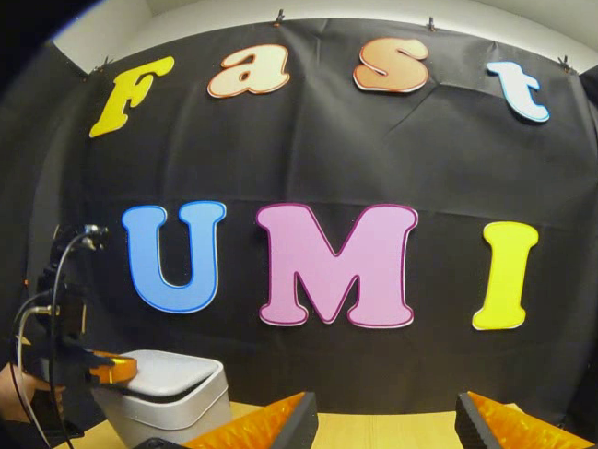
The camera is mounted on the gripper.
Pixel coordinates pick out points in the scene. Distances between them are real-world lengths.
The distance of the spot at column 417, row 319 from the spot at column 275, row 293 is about 33.0 cm.
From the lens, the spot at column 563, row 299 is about 51.4 cm away.
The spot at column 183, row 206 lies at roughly 68.4 cm from the camera.
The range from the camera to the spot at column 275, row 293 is 63.4 cm.
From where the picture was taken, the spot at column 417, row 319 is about 58.3 cm away.
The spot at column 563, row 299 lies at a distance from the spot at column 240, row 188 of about 89.0 cm.
